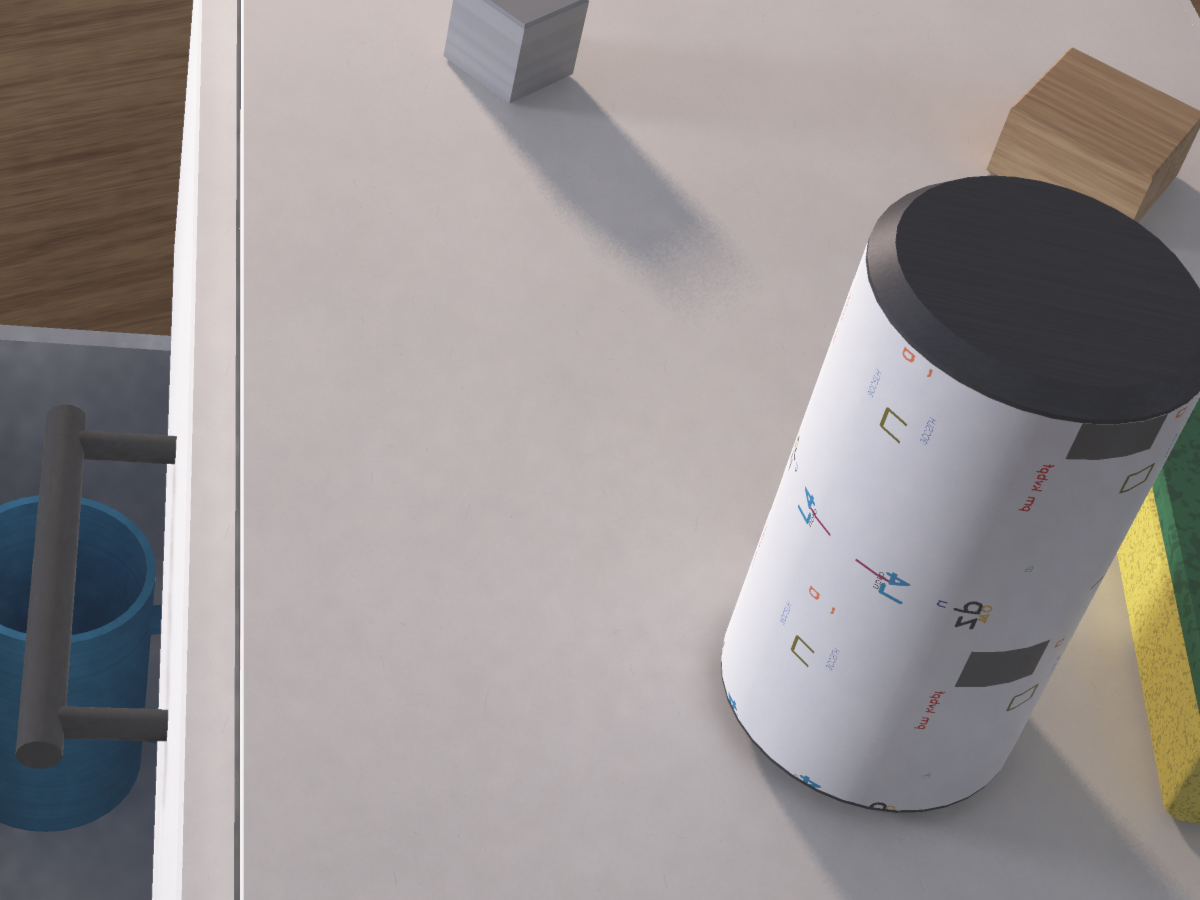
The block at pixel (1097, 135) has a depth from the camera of 24.0 inches.
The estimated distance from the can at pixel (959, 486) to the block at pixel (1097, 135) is 10.1 inches.
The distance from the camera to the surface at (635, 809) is 17.3 inches.
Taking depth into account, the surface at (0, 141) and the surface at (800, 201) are 26.6 inches apart.
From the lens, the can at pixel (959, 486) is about 15.1 inches away.
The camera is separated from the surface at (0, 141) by 45.4 inches.
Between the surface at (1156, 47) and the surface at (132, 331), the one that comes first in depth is the surface at (1156, 47).
